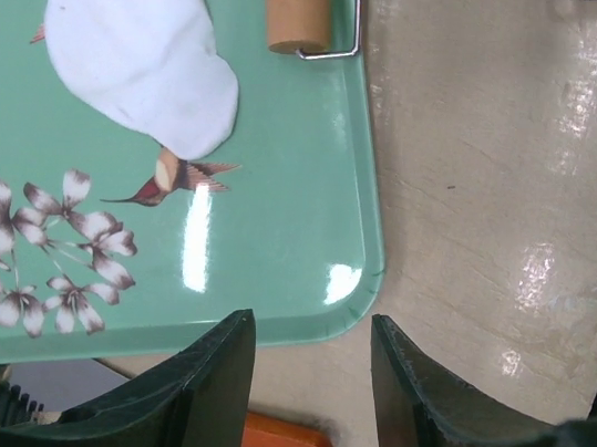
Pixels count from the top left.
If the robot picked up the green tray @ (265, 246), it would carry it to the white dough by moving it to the left in the frame.
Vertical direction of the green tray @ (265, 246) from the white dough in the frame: down
